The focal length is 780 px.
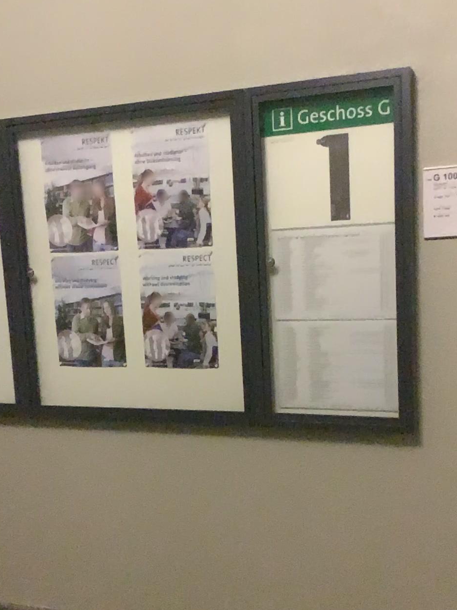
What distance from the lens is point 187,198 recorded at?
275cm

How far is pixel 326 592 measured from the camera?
2.68 metres

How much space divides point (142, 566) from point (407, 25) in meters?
2.12

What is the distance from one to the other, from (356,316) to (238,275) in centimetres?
41

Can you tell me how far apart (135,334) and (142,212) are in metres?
0.44

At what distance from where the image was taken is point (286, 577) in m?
2.74

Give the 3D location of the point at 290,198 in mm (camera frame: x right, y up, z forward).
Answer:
(204, 352, 2602)

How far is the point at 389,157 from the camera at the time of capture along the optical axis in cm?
246

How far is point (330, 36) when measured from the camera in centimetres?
250

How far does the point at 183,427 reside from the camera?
2.84m

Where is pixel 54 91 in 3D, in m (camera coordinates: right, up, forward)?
(-0.64, 0.78, 2.91)

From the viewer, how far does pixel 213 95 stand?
2653mm

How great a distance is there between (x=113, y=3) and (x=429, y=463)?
6.26ft

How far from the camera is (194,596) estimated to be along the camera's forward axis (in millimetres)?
2893

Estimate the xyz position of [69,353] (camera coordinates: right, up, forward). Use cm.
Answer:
(-61, -18, 299)

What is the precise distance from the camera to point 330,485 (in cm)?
265

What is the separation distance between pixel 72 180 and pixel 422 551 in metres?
1.80

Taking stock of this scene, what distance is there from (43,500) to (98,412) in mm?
482
